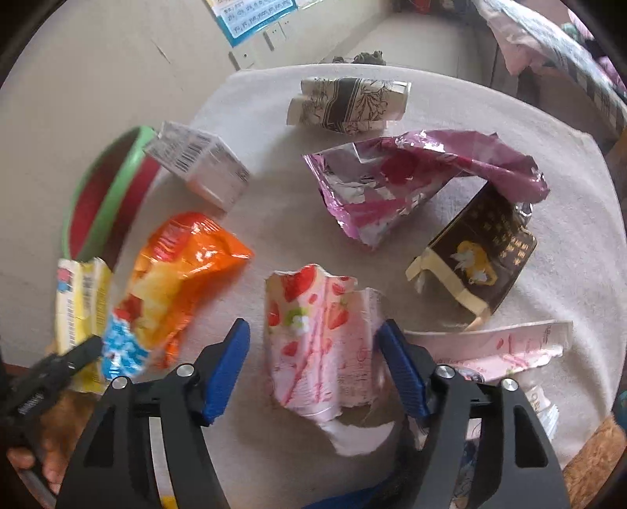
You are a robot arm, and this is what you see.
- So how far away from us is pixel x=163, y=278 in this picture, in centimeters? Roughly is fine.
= 12
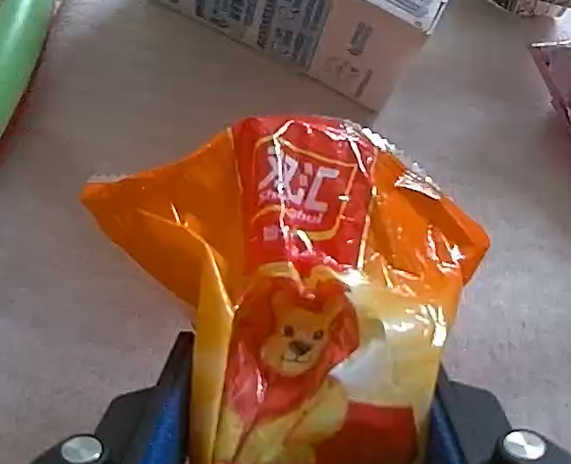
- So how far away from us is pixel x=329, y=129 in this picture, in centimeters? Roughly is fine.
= 13
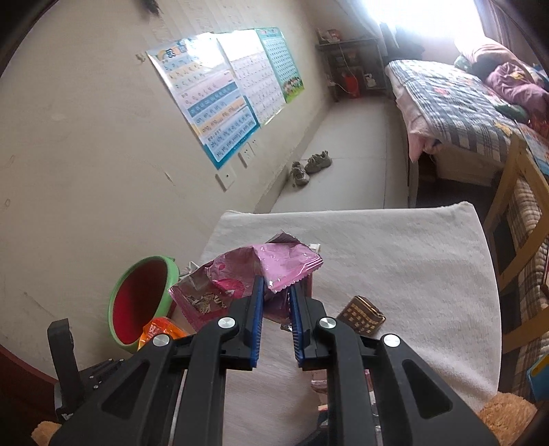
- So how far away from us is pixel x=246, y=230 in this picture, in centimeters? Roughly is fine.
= 42
